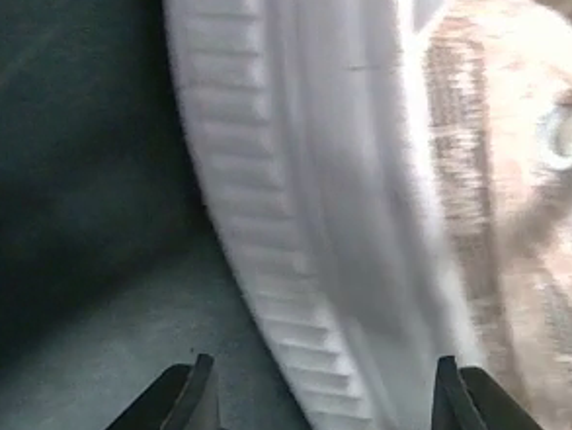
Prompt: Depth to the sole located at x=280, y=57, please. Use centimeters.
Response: Depth: 10.0 centimeters.

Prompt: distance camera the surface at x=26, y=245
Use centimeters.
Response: The depth is 11.1 centimeters.

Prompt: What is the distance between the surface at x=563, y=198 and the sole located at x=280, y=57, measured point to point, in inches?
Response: roughly 1.7 inches

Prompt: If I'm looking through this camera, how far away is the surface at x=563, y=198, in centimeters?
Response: The surface at x=563, y=198 sits about 10.6 centimeters away.

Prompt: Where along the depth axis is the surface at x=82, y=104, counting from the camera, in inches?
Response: It's 4.4 inches away.

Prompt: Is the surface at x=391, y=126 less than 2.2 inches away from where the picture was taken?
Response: Nope.

